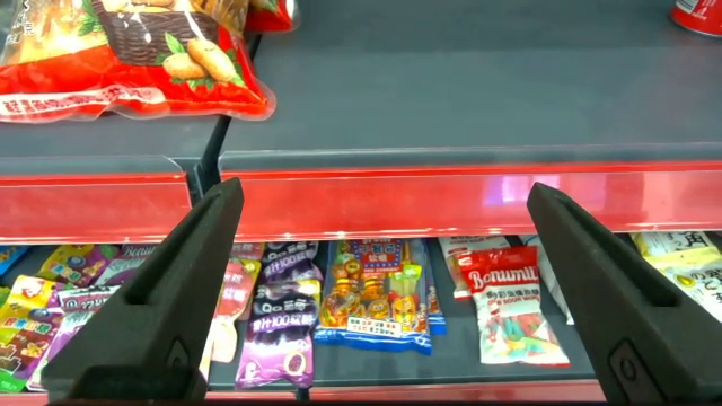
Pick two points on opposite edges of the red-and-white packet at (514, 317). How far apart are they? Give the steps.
Real span ≈ 14.4 cm
Edge pixels: (498, 249), (525, 362)
Apparent span = √((525 − 498)² + (362 − 249)²) = 116 px
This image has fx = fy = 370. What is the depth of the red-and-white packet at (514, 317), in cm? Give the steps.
Depth = focal length × real span ÷ apparent span = 370 × 14.4 ÷ 116 = 45.9 cm
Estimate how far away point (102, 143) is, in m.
0.189
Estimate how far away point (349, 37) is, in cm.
26.8
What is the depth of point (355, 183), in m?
0.175
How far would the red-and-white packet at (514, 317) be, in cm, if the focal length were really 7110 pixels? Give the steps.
Depth = focal length × real span ÷ apparent span = 7110 × 14.4 ÷ 116 = 882.6 cm
